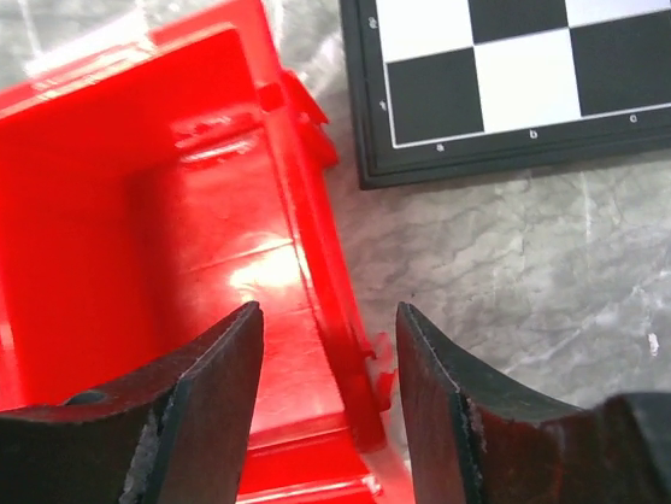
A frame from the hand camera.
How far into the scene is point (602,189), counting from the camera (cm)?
19.2 cm
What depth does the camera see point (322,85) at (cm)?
22.0 cm
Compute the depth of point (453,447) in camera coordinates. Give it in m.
0.067 m
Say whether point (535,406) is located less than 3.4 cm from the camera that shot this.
no
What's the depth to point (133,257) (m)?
0.230 m
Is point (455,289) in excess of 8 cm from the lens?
yes
